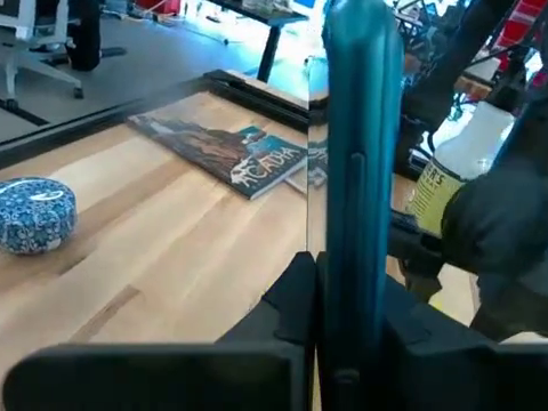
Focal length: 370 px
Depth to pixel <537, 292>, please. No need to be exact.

Roughly 20 cm from the viewpoint.

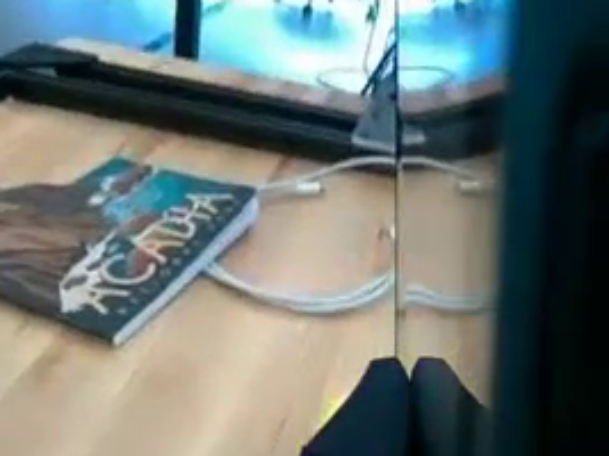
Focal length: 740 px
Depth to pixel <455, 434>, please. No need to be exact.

Roughly 7 cm from the viewpoint.

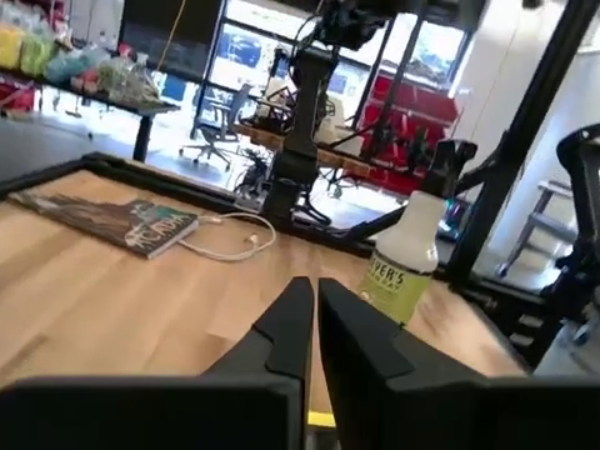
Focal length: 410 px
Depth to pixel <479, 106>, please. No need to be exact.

Roughly 386 cm from the viewpoint.

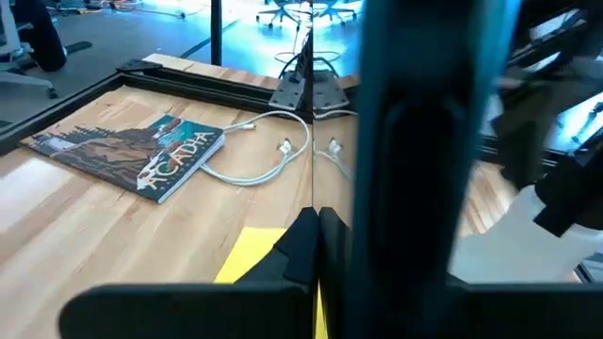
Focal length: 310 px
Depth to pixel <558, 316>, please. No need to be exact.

Roughly 4 cm from the viewpoint.

